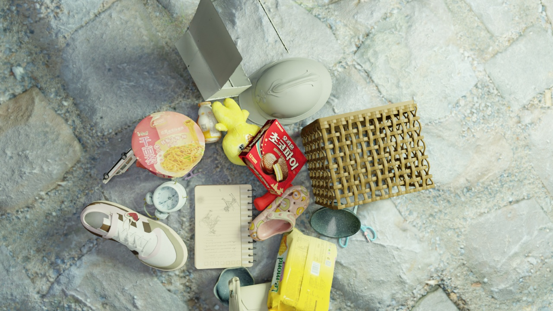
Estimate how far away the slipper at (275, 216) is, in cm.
105.4
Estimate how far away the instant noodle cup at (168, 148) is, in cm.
102.2
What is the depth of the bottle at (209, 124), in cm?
106.7
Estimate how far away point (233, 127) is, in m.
1.01
